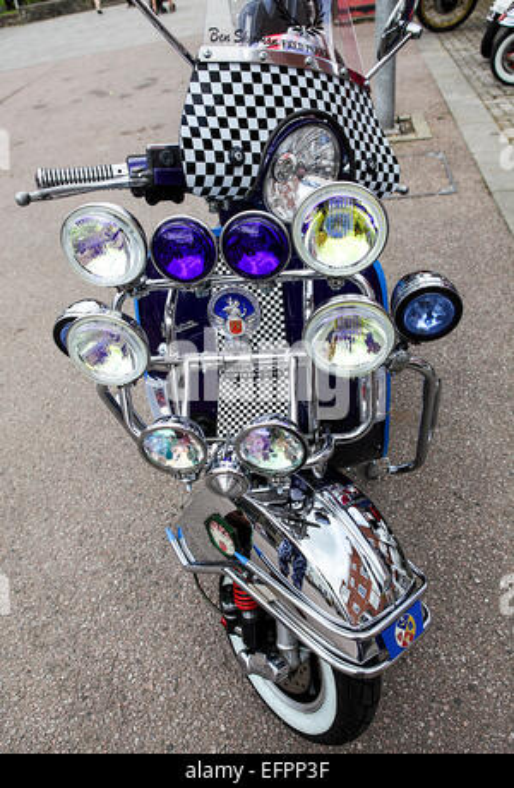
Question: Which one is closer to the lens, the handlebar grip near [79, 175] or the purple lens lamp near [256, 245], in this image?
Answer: It looks like the purple lens lamp is nearer.

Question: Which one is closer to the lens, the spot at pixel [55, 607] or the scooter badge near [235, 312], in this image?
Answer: It looks like the scooter badge near [235, 312] is nearer.

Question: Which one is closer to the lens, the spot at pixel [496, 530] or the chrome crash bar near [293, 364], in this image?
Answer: It looks like the chrome crash bar near [293, 364] is nearer.

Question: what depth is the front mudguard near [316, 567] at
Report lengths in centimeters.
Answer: The front mudguard near [316, 567] sits about 103.1 centimeters away.

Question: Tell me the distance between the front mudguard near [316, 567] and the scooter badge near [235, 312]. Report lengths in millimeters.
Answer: Close to 372 millimeters.

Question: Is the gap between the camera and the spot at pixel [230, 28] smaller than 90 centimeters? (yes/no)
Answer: no

